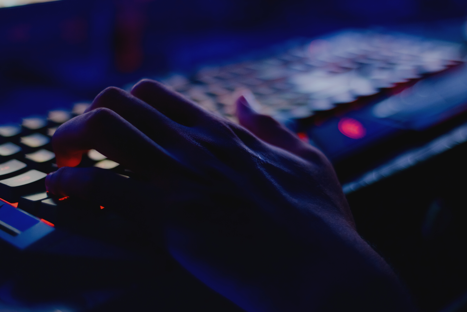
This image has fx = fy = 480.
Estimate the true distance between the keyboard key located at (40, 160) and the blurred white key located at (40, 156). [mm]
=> 4
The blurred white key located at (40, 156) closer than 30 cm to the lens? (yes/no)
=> yes
